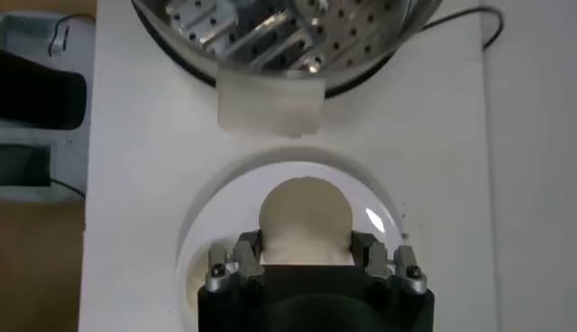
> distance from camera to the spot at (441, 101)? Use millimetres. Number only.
469
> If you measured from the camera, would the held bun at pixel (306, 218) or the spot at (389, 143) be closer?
held bun at pixel (306, 218)
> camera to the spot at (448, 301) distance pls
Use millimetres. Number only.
446
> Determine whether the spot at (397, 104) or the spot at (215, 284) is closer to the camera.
spot at (215, 284)
